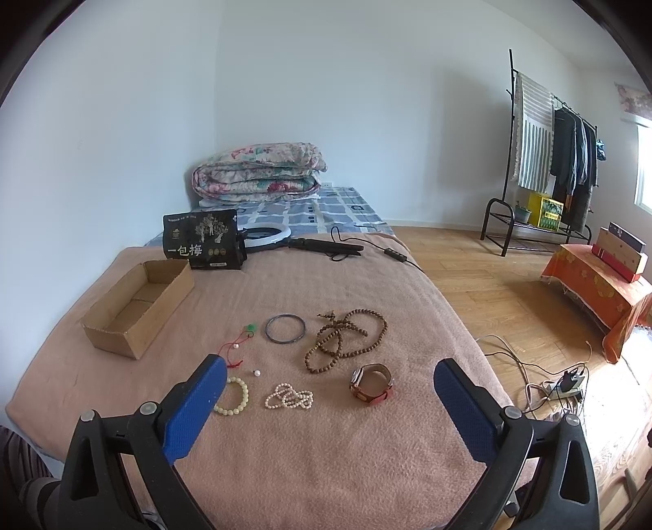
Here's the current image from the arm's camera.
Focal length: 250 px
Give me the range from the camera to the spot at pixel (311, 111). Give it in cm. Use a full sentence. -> Looking through the camera, the spot at pixel (311, 111) is about 146.2 cm away.
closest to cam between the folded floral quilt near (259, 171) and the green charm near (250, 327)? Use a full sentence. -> In this photo, of the folded floral quilt near (259, 171) and the green charm near (250, 327), the one closer to the camera is the green charm.
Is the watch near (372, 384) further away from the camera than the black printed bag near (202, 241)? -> no
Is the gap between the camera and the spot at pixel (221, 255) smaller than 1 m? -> yes
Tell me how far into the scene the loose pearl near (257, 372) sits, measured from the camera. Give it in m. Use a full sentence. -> The loose pearl near (257, 372) sits 0.337 m from the camera.
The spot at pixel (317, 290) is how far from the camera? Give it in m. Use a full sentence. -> In this image, the depth of the spot at pixel (317, 290) is roughly 0.535 m.
